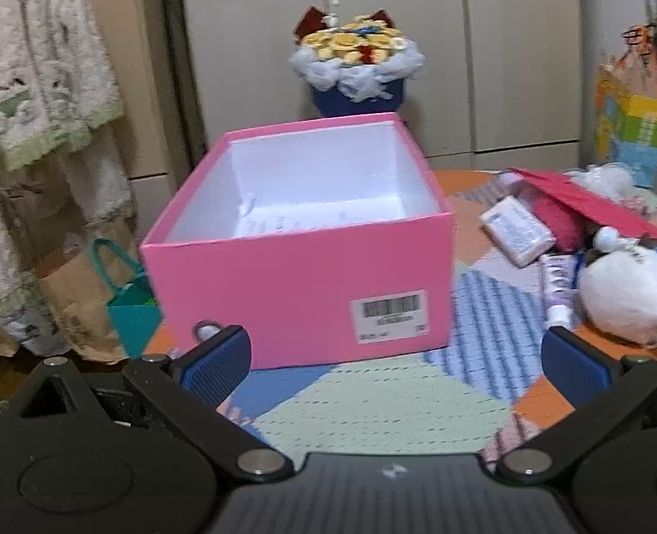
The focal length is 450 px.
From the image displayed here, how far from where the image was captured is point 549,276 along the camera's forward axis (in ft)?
1.18

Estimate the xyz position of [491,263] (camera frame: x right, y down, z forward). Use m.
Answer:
(0.156, -0.002, 0.416)

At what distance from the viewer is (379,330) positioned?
31.1cm

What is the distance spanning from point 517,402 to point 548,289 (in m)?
0.12

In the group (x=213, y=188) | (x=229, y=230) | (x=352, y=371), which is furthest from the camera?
(x=229, y=230)

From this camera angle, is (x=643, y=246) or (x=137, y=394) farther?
(x=643, y=246)

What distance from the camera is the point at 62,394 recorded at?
3.32 inches

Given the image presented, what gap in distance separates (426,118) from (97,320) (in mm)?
1020

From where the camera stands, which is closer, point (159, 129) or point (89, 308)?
point (89, 308)

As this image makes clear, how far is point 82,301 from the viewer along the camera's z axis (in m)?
1.06

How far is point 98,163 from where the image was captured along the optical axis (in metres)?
1.17

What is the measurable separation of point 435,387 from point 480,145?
3.346 ft

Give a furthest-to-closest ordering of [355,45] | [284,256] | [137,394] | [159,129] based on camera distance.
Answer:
[159,129], [355,45], [284,256], [137,394]

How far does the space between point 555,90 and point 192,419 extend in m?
1.30

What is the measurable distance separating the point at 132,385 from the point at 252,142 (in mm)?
482

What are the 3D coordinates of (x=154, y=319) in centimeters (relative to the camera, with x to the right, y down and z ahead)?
(-40.7, 12.7, 100.0)

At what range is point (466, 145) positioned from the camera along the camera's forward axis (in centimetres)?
115.9

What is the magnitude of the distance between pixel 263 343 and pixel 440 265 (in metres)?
0.14

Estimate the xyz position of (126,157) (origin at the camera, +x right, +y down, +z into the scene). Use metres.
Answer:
(-0.623, -0.315, 1.255)

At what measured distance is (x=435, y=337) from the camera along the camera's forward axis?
317mm

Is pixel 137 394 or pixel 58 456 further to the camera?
pixel 137 394

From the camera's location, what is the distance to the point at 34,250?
4.465ft

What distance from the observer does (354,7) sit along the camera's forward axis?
0.97m
